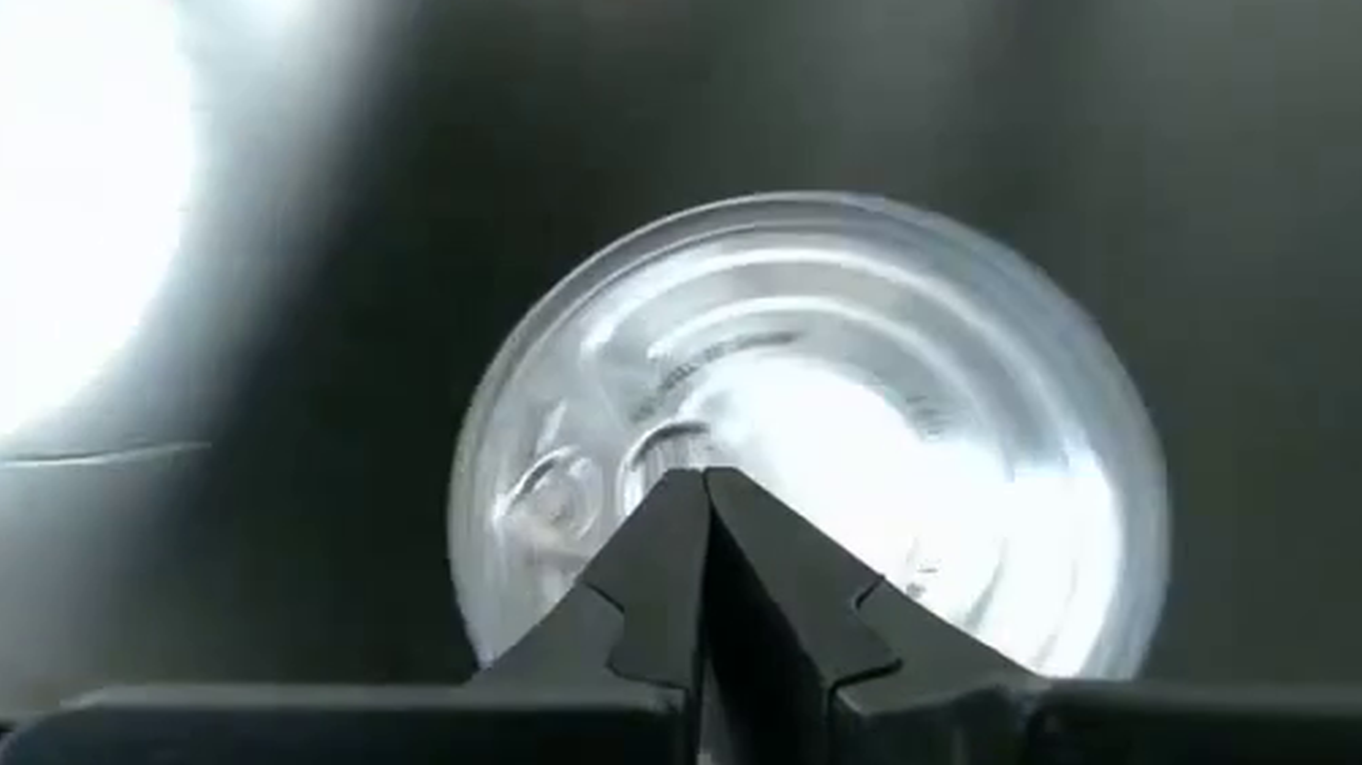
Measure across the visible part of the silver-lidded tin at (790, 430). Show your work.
Actual size ≈ 11.1 cm
Edges: (464, 422), (1153, 440)
Size in pixels = √((1153 − 464)² + (440 − 422)²) = 689 px
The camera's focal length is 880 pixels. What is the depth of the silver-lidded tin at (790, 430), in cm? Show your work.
Distance = focal length × actual size / size in pixels = 880 × 11.1 / 689 = 14.2 cm
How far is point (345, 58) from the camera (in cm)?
20.4
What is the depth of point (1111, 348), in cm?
14.0
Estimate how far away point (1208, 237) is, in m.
0.146
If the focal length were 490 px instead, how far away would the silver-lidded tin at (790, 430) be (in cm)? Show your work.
Distance = focal length × actual size / size in pixels = 490 × 11.1 / 689 = 7.9 cm
